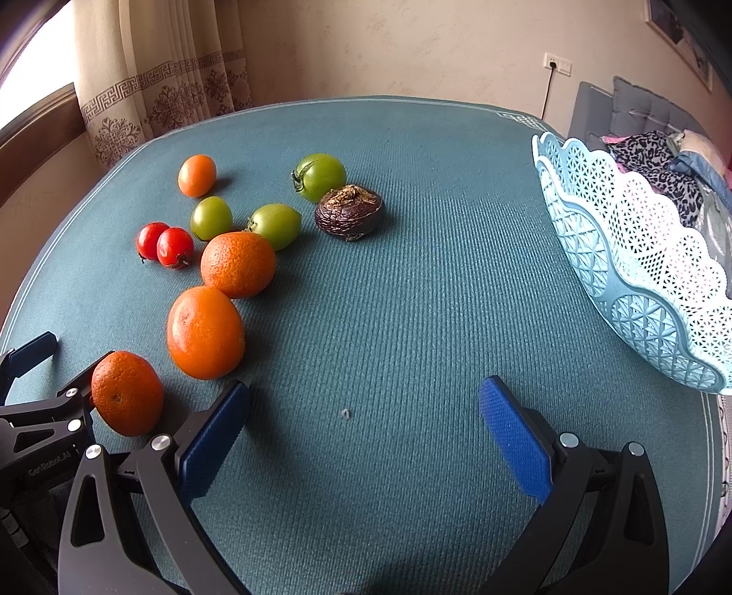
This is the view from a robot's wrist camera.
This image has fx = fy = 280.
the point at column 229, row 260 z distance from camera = 11.5 centimeters.
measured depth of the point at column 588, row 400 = 9.7 centimeters.
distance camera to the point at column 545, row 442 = 6.2 centimeters.
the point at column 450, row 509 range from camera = 8.1 centimeters.
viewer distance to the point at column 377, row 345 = 12.3 centimeters.
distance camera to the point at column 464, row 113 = 34.1 centimeters.
